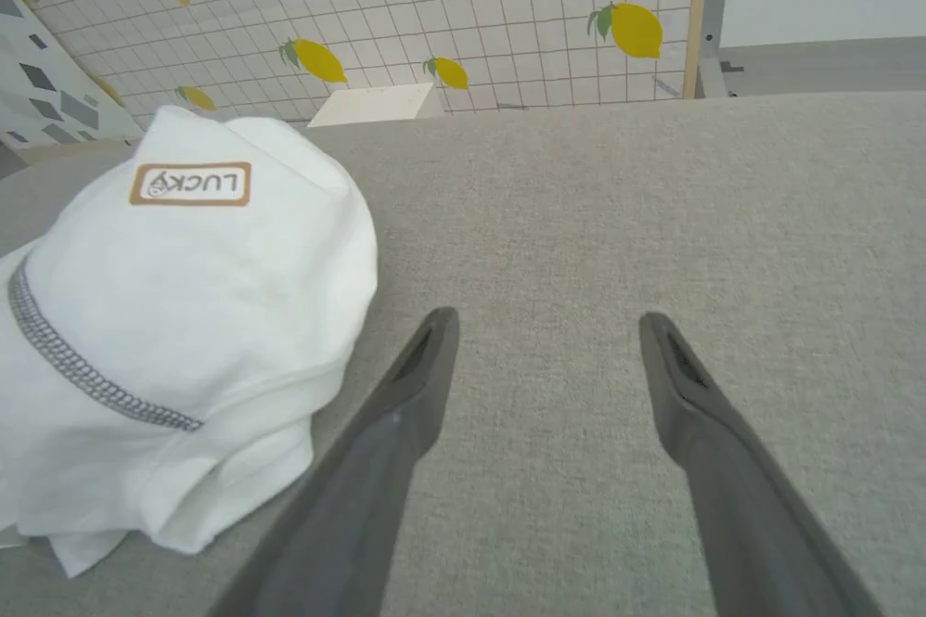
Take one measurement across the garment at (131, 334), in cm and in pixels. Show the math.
Physical size ≈ 12.8 cm
Opposite edges: (49, 232), (264, 501)
Apparent size = sqrt((264 - 49)^2 + (501 - 232)^2) = 344 px
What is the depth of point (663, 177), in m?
0.267
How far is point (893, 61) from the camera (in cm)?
85.1
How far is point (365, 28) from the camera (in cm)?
79.5
